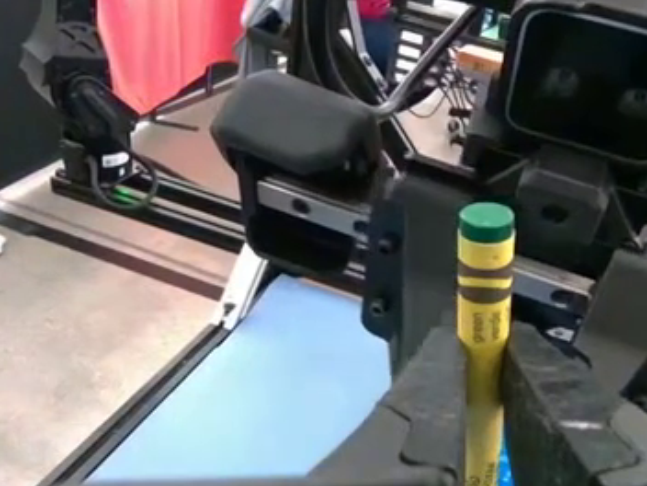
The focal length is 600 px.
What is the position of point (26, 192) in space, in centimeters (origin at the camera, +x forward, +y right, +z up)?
(235.8, -104.7, 17.8)

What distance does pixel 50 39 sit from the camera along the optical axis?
23.40 inches

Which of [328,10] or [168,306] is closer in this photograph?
[328,10]

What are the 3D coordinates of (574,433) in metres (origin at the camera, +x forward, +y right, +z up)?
(0.064, 0.029, -0.022)

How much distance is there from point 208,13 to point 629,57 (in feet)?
10.356

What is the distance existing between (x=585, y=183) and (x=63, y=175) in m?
0.633

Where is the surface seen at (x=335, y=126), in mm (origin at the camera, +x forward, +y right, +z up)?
(165, 4, 31)

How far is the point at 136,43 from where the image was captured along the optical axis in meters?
2.713

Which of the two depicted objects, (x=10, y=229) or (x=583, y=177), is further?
(x=10, y=229)

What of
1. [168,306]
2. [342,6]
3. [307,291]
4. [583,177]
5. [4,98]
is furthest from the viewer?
[4,98]

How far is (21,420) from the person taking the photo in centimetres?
144.8

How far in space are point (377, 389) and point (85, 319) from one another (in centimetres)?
146.6

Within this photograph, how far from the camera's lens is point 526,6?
130mm

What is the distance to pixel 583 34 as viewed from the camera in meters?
0.129

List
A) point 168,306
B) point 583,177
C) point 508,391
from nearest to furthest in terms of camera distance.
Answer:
point 508,391
point 583,177
point 168,306

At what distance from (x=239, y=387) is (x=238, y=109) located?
0.340m

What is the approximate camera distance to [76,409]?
1.490 metres

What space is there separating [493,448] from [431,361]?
0.094 ft

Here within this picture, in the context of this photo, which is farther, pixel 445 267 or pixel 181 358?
pixel 181 358

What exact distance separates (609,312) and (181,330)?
1.710 m

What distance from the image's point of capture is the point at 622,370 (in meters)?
0.135

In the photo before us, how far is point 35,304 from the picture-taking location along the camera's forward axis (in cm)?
181.2

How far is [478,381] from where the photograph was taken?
10.0 centimetres
